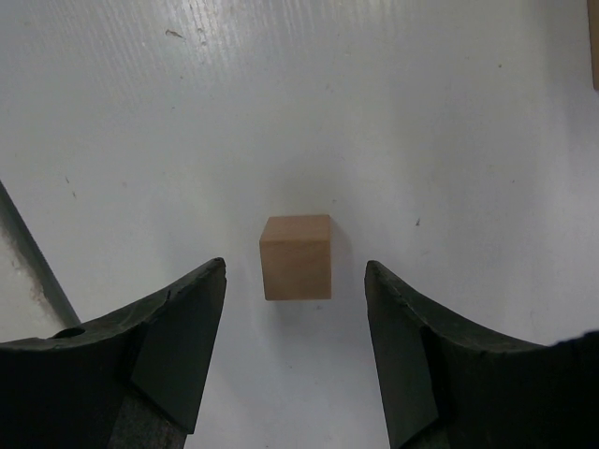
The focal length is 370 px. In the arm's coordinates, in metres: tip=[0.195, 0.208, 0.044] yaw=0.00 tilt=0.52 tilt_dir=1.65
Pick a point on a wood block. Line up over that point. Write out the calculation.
Wood block: pixel (294, 242)
Where the gripper would land: (295, 260)
Offset right in the image ≈ -0.001 m
Offset up in the image ≈ 0.008 m
Image right, in the arm's axes = (cos(yaw), sin(yaw)) = (cos(0.00), sin(0.00)) = (1.000, 0.000)
Image up, in the arm's axes = (-sin(yaw), cos(yaw)) = (0.000, 1.000)
Move = offset right × image right + offset up × image up = -0.001 × (1.000, 0.000) + 0.008 × (0.000, 1.000) = (-0.001, 0.008) m
New position = tip + move = (0.195, 0.208) + (-0.001, 0.008) = (0.194, 0.216) m
Length of the move = √((-0.001)² + 0.008²) = 0.008 m
Lined up to begin with (within 0.02 m)? 0.008 < 0.02, so yes
